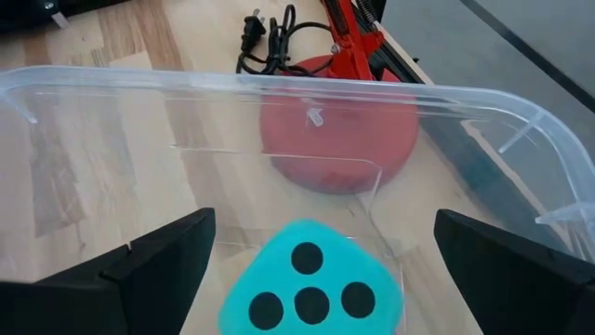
Which has the lower depth value, the spot at pixel (171, 108) or the spot at pixel (106, 265)? Reply in plain English. The spot at pixel (106, 265), I think.
How far into the scene is the spot at pixel (126, 239), counting from the camera (m)? Reply in plain English. Somewhere near 0.249 m.
Depth check: which is nearer the camera, the spot at pixel (351, 96) or the spot at pixel (37, 196)? Reply in plain English. the spot at pixel (351, 96)
Which is nearer in depth, the spot at pixel (567, 204) or the spot at pixel (286, 279)? Reply in plain English. That would be the spot at pixel (567, 204).
